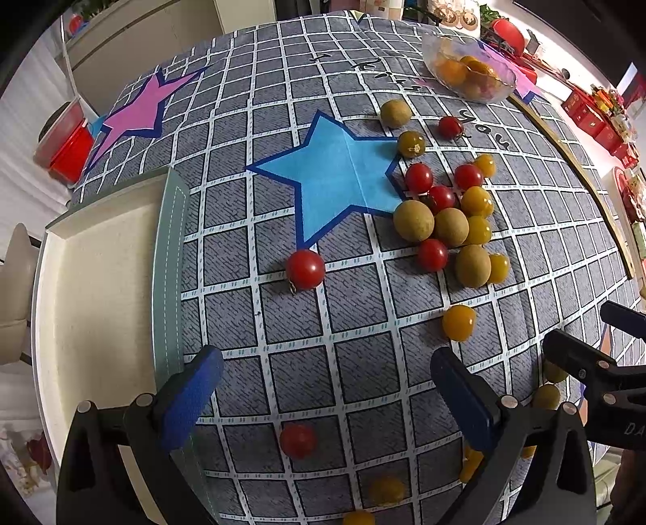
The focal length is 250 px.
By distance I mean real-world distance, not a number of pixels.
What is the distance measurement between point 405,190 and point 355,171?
3.9 centimetres

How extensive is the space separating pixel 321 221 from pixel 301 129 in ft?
0.310

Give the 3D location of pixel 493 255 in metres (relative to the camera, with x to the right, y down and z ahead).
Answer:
(0.112, -0.013, 0.139)

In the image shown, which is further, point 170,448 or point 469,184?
point 469,184

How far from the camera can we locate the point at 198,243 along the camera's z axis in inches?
6.30

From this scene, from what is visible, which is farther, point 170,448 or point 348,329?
point 348,329

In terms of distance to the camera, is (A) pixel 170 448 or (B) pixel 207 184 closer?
(A) pixel 170 448

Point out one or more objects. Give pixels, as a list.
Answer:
- tray (93, 282)

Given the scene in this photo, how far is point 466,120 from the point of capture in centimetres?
19.1

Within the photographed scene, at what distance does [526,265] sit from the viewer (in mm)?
150

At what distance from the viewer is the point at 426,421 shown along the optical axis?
0.414 ft

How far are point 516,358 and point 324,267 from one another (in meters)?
0.152

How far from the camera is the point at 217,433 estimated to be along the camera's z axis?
12.6 centimetres

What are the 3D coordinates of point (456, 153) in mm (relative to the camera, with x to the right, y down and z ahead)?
(114, -106, 177)

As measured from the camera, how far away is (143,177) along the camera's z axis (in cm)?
14.4

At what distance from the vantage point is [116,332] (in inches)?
5.53

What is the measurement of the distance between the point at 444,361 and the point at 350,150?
0.161 m

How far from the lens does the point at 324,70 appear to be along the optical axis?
212mm
